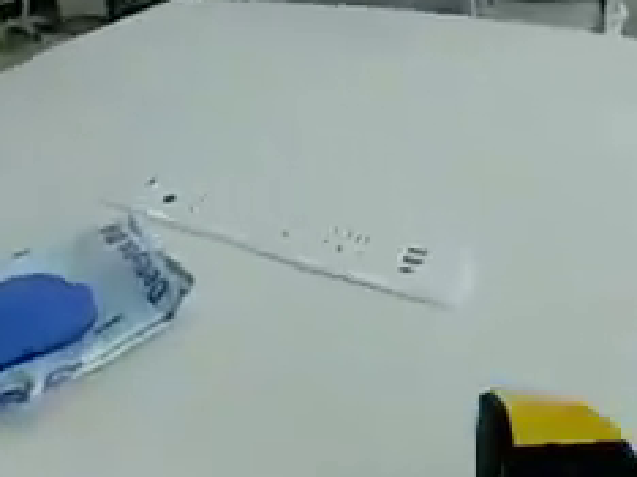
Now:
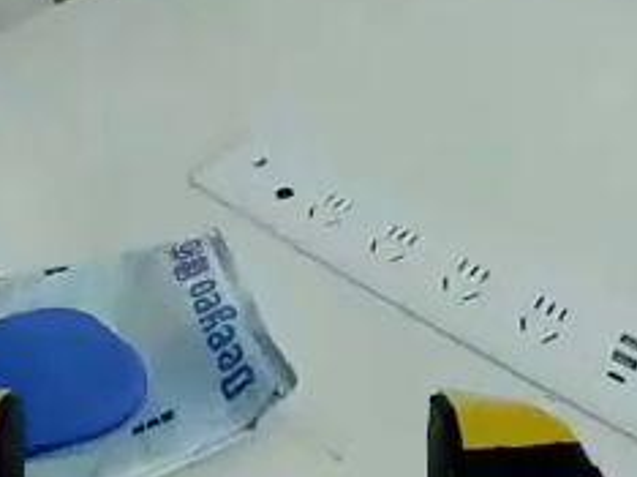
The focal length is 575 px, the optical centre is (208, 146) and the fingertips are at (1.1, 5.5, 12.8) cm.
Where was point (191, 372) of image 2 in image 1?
[128, 291]
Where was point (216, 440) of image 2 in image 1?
[149, 326]
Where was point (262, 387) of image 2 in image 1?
[175, 289]
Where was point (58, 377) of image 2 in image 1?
[34, 315]
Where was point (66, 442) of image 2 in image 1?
[49, 349]
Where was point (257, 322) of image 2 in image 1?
[165, 256]
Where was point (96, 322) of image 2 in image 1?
[57, 278]
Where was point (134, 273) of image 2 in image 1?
[76, 247]
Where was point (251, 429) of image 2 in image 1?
[171, 317]
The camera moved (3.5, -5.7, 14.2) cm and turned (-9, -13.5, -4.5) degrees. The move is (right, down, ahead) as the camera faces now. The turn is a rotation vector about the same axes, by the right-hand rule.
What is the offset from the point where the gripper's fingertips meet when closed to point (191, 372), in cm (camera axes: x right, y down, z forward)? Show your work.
Match in image 1: (128, 291)
Lens distortion: small
With the camera's turn undone = (128, 291) rotated by (9, 13.5, 4.5) degrees = (257, 196)
Parallax in y = 196 - 372 = -176 px
Pixels from centre = 196 - 146 = 50 px
Depth = (focal length * move down - pixels from centre * move ahead) / parallax = (575 * (-5.7) - 50 * 14.2) / (-176) = (-3277.5 - 710) / (-176) = -3987.5 / (-176) = 22.7 cm
Right of the camera ~ -0.7 cm
Down from the camera ~ 9.4 cm
From the fingertips = (right, down, depth) - fingertips = (-0.7, 9.4, 22.7) - (1.1, 5.5, 12.8) = (-1.8, 3.9, 9.9) cm
If I closed now, would that point be between the fingertips? no
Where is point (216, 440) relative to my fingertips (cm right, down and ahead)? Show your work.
Match in image 1: (149, 326)
Lens distortion: too large to triangulate
Depth by eye ~ 19.6 cm
Right of the camera ~ 0.3 cm
Down from the camera ~ 11.0 cm
From the fingertips = (right, down, depth) - fingertips = (0.3, 11.0, 19.6) - (1.1, 5.5, 12.8) = (-0.8, 5.5, 6.8) cm
If I closed now, would that point be between the fingertips? no
